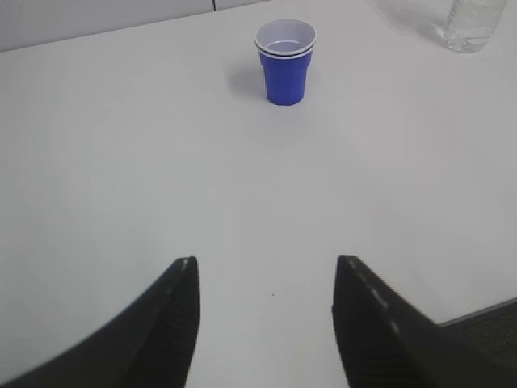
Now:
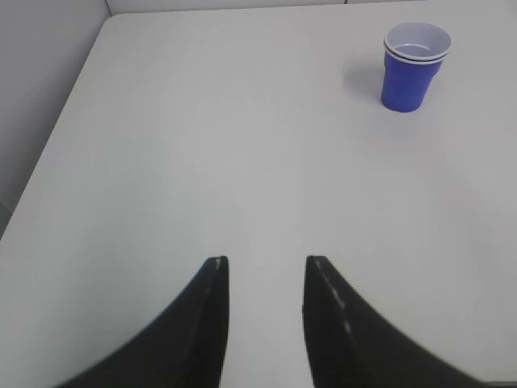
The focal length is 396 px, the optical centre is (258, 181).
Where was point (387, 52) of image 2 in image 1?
[261, 53]
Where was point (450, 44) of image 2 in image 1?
[314, 34]
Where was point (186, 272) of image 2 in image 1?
[107, 319]
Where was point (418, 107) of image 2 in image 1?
[301, 98]
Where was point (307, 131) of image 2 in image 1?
[204, 142]
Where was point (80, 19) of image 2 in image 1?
out of view
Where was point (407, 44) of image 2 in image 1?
[277, 42]
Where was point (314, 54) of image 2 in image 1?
[194, 65]
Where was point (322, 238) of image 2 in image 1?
[241, 244]
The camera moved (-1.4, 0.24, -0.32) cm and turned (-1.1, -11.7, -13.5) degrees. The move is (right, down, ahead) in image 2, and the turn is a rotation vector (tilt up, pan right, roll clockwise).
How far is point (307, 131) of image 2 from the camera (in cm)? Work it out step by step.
Match in image 1: (204, 142)
Lens distortion: small
With the camera's turn undone = (204, 142) rotated by (1.1, 11.7, 13.5) degrees = (296, 133)
Disparity in x = 296 − 307 = -11 px
Pixels from centre = 296 − 258 = 38 px
Depth = (focal length × move right − pixels from centre × move ahead) ÷ disparity = (396 × (-1.4) − 38 × (-0.32)) ÷ (-11) = (-554.4 − (-12.16)) ÷ (-11) = -542.24 ÷ (-11) = 49.3 cm
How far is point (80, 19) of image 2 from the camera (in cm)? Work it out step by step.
Match in image 1: out of view, so can't triangulate
Depth ≈ 60.9 cm
